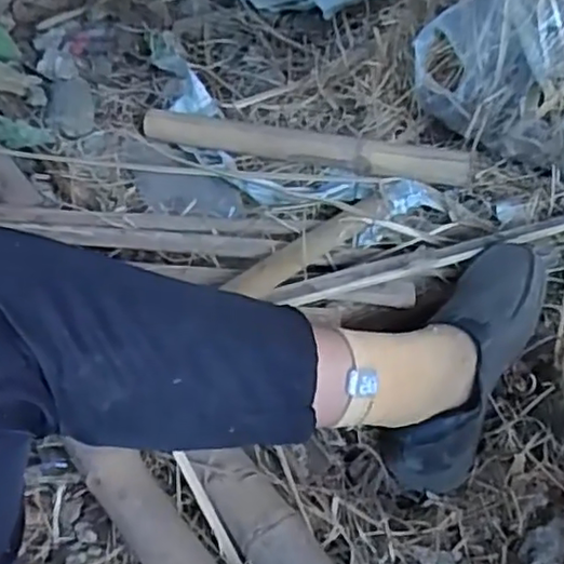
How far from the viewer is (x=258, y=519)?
0.550 meters

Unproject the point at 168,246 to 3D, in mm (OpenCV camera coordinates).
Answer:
(-125, -39, 752)

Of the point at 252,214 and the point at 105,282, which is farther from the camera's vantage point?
the point at 252,214

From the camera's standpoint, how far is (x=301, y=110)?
0.976m

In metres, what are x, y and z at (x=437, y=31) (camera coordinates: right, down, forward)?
(0.191, -0.308, 0.836)

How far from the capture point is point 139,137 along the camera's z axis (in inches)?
37.58

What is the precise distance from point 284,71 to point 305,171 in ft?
0.755

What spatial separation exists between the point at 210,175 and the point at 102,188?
0.445 ft

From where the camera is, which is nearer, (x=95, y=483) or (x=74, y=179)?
(x=95, y=483)

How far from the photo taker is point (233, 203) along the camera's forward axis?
0.888 meters

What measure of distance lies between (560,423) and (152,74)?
2.555ft

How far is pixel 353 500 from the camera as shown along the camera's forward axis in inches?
24.01

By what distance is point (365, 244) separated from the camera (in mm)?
766

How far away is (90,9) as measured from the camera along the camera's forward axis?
120.9 cm

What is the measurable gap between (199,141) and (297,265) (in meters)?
0.319

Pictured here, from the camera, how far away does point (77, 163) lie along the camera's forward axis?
0.841m

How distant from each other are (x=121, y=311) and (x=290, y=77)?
67.2cm

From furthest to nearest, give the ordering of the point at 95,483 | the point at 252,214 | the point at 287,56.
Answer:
the point at 287,56, the point at 252,214, the point at 95,483

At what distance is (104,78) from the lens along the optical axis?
1.089m

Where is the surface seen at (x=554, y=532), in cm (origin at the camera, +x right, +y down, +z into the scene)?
(23.5, 21.6, 58.7)

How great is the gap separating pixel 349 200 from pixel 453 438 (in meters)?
0.350

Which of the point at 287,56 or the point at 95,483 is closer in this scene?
the point at 95,483

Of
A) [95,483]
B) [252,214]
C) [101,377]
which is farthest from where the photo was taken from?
[252,214]
